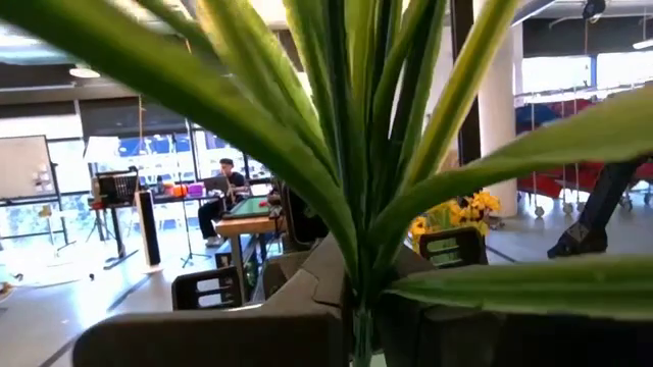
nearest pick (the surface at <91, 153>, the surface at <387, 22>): the surface at <387, 22>
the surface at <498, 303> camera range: 0.2 feet
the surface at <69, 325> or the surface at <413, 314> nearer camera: the surface at <413, 314>
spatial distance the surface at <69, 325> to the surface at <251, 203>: 5.7 feet
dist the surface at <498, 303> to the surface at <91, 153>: 16.9 feet
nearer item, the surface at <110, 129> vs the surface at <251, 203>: the surface at <251, 203>
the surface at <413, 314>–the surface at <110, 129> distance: 17.1 feet
